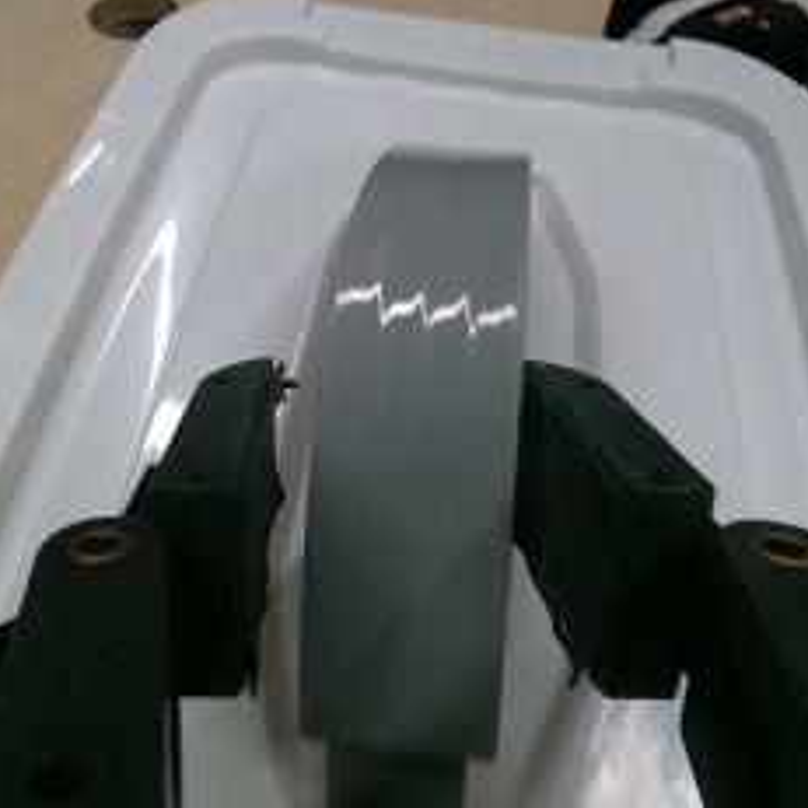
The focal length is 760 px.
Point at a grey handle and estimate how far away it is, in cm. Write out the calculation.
Pixel: (431, 424)
Endpoints: (314, 445), (516, 458)
Size in the image = √((516 − 314)² + (458 − 445)²) = 202 px
Actual size ≈ 2.5 cm
Distance = focal length × actual size ÷ size in the image = 760 × 2.5 ÷ 202 = 9.4 cm
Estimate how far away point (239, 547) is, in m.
0.078
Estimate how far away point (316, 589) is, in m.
0.093
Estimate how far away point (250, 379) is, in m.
0.105
